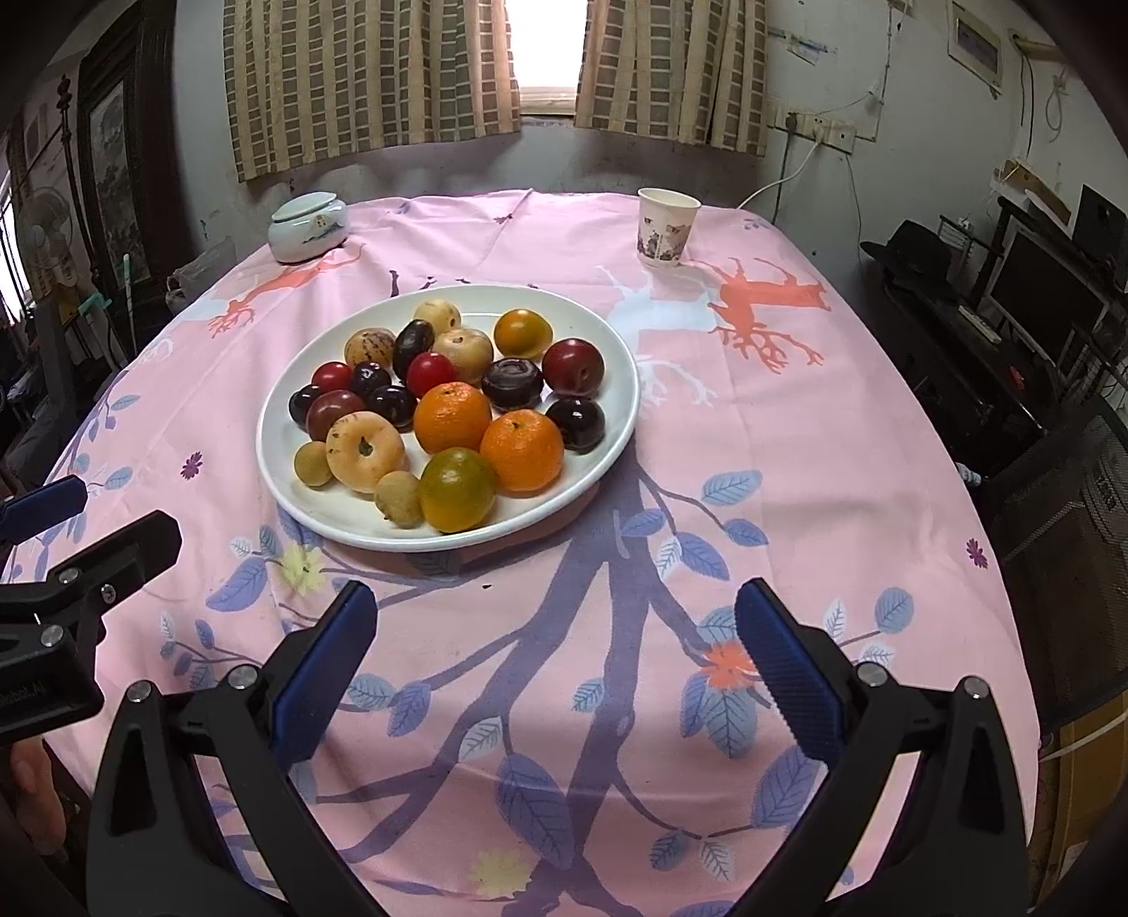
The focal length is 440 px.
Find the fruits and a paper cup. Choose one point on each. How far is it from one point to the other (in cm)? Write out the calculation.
Fruits: at (438, 403), depth ≈ 23.5 cm
Paper cup: at (666, 226), depth ≈ 41.7 cm
Gap across the image ≈ 29.2 cm
Depth gap = 41.7 - 23.5 = 18.2 cm
Distance = sqrt(gap across the image^2 + depth gap^2) = sqrt(29.2^2 + 18.2^2) = 34.4 cm
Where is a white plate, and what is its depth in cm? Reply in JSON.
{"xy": [280, 478], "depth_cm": 21.7}
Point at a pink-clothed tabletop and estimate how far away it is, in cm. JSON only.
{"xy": [812, 495], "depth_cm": 23.8}
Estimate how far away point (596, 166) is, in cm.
96.6
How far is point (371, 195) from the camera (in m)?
1.040
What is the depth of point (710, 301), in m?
0.388
